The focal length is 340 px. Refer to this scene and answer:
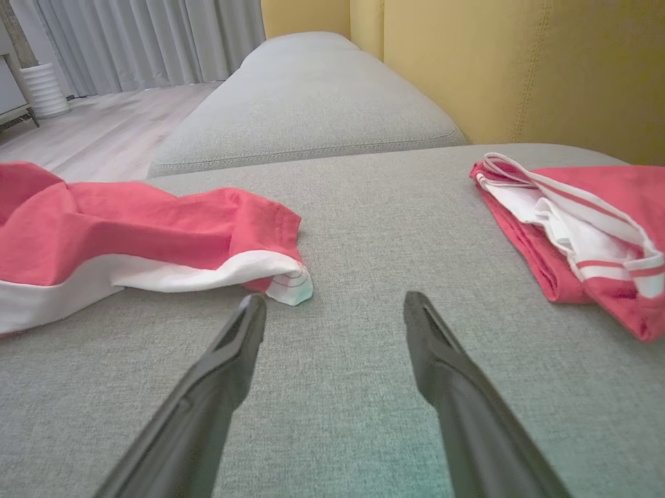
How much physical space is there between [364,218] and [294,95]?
53.7 centimetres

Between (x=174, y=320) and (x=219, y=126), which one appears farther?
(x=219, y=126)

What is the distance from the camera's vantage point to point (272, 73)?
983 mm

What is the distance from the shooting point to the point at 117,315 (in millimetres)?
190

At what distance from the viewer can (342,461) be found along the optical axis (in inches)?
4.93

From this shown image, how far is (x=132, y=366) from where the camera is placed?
162mm

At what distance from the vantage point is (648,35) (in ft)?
1.435

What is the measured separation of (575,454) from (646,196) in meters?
0.196

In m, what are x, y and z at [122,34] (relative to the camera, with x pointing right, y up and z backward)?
(-1.883, 1.928, -3.131)

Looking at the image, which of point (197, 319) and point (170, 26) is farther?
point (170, 26)

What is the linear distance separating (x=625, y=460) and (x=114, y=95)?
4088 millimetres

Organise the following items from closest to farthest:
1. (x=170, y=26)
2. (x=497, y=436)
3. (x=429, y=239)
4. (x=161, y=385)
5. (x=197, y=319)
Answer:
(x=497, y=436) < (x=161, y=385) < (x=197, y=319) < (x=429, y=239) < (x=170, y=26)

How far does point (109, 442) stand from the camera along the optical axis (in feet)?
0.439

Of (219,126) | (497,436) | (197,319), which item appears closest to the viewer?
(497,436)

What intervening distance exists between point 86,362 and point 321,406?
0.122m

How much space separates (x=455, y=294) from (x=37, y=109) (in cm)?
354.4

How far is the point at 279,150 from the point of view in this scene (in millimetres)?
553

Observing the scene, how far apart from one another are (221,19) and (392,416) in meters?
3.800

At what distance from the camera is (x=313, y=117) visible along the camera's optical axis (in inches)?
23.68

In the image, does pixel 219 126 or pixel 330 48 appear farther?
pixel 330 48

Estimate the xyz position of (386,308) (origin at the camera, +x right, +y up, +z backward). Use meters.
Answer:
(0.030, -0.033, -0.183)

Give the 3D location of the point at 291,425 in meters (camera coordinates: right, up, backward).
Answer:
(-0.017, -0.074, -0.136)

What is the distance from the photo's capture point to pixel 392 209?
0.270 metres
